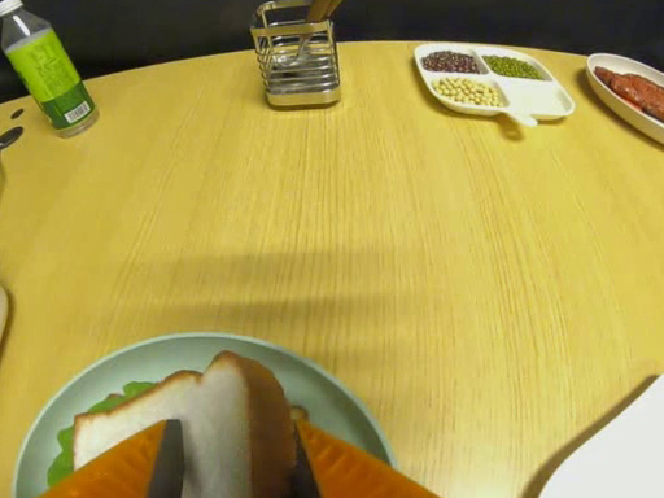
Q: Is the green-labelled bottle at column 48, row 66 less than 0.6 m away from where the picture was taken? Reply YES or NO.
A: YES
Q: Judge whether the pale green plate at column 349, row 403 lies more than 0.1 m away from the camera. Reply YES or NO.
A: YES
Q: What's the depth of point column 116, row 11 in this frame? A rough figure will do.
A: It's roughly 46 cm from the lens.
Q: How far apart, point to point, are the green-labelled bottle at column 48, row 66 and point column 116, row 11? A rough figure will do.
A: It's about 20 cm.
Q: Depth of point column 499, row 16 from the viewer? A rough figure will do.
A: Estimated at 50 cm.
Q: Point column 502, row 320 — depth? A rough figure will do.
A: Depth: 24 cm.
